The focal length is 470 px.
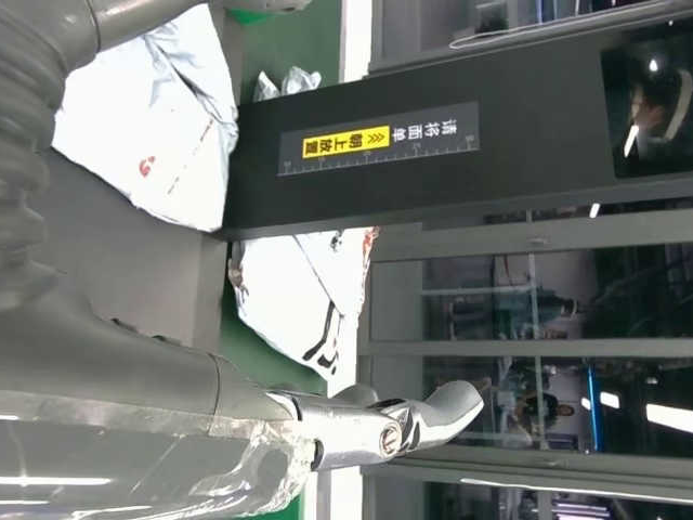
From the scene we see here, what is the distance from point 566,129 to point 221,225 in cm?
34.8

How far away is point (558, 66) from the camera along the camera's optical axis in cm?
40.3

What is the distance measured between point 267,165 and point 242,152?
4.0cm

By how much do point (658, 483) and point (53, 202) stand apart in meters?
2.50

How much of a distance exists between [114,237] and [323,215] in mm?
187

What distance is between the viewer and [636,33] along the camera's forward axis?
38.5 centimetres

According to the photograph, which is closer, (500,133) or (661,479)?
(500,133)

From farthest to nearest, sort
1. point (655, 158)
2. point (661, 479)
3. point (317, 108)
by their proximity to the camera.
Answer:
point (661, 479), point (317, 108), point (655, 158)

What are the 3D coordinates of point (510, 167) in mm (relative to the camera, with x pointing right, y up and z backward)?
(142, 80, -399)

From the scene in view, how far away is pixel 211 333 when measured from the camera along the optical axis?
511 millimetres

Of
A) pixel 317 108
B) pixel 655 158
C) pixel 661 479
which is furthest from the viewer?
pixel 661 479

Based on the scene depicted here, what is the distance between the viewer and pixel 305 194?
1.549ft

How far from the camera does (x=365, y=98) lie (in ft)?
1.54

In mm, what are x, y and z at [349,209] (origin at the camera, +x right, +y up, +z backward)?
(3, 48, -450)

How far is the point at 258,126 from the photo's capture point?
514mm

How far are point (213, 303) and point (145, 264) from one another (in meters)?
0.10

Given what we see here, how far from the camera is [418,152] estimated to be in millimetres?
435

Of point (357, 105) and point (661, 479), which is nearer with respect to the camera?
point (357, 105)

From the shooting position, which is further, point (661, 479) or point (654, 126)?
point (661, 479)

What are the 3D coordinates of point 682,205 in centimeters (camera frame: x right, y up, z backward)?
(164.8, 26.9, -222.2)

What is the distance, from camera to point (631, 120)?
0.37 m

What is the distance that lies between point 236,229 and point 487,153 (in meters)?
0.26

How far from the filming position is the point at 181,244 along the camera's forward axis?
1.582ft
